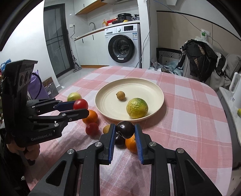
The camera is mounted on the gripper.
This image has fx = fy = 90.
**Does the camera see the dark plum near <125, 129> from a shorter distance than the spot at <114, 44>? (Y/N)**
Y

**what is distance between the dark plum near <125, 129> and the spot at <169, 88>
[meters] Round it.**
approx. 0.28m

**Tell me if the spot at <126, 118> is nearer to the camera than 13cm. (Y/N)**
N

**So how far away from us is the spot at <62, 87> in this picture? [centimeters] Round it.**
approx. 150cm

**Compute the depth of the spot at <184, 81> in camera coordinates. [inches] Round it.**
approx. 14in

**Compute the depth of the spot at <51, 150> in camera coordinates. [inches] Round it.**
approx. 6in

